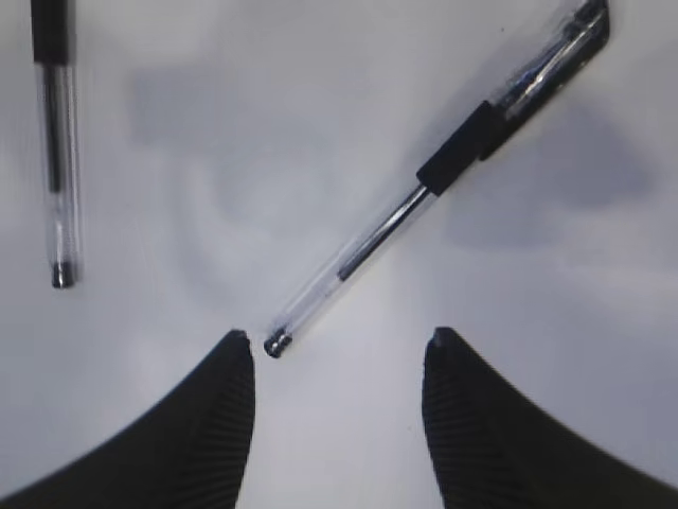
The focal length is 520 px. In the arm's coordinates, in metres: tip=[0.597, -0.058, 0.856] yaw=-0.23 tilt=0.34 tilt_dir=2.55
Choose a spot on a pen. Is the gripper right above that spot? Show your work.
Pen: at (57, 110)
Going straight down, the gripper lands at: (387, 258)
Offset right in the picture ≈ -0.126 m
Offset up in the picture ≈ 0.046 m
Picture right, in the arm's axes = (cos(yaw), sin(yaw)) = (cos(-0.23), sin(-0.23)) = (0.974, -0.228)
Picture up, in the arm's axes = (-sin(yaw), cos(yaw)) = (0.228, 0.974)
Move = offset right × picture right + offset up × picture up = -0.126 × (0.974, -0.228) + 0.046 × (0.228, 0.974) = (-0.112, 0.074) m
Target = tip + move = (0.597, -0.058) + (-0.112, 0.074) = (0.485, 0.016) m
Length of the move = √((-0.112)² + 0.074²) = 0.134 m
Lined up (within 0.02 m)? 0.134 ≥ 0.02, so no
